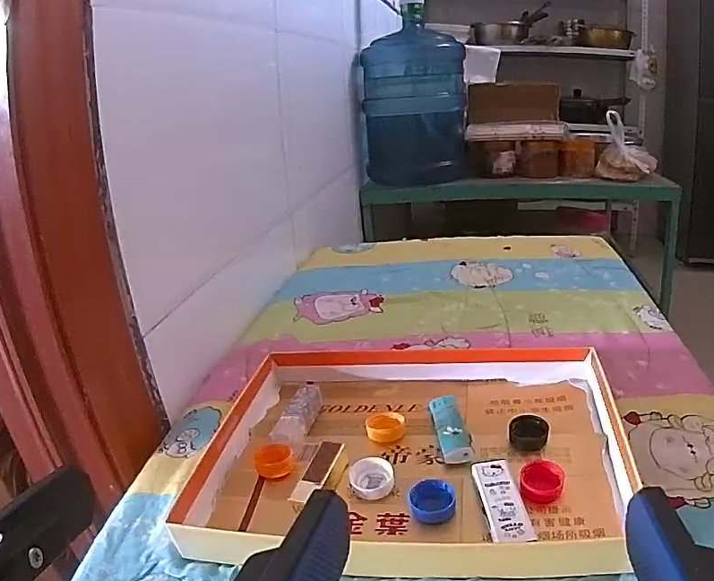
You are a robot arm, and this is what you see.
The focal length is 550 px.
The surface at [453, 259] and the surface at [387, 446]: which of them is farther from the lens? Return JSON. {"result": "surface at [453, 259]"}
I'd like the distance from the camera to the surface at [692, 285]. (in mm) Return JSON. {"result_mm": 1910}
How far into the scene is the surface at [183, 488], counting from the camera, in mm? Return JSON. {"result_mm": 347}
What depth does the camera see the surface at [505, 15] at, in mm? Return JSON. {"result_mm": 2304}
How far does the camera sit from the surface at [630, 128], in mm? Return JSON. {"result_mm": 2112}
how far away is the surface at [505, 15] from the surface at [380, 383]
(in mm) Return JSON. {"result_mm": 2360}
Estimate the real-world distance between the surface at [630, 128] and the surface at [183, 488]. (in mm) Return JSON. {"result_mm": 2340}
